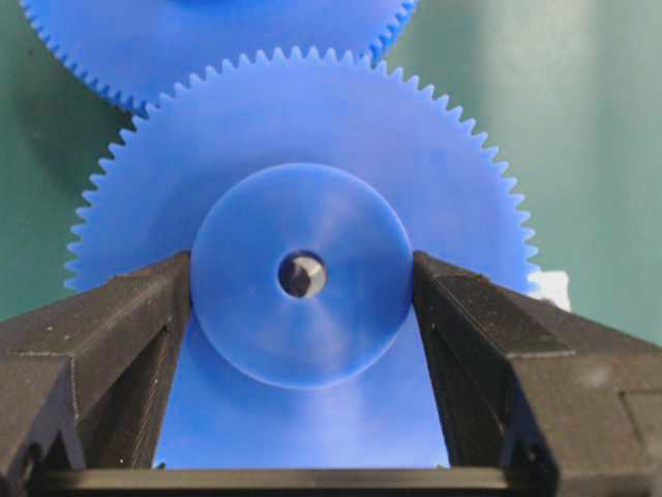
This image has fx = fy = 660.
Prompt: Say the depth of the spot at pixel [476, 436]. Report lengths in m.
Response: Estimated at 0.127 m.

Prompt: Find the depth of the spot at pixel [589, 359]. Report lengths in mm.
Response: Approximately 95 mm.

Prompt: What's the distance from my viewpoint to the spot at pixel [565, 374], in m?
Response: I'd estimate 0.093 m.

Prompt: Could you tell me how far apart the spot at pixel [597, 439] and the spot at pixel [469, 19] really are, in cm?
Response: Estimated: 17.4 cm.

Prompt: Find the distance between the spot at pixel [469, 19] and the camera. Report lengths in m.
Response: 0.226 m or so.

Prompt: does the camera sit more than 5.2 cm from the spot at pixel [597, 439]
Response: yep

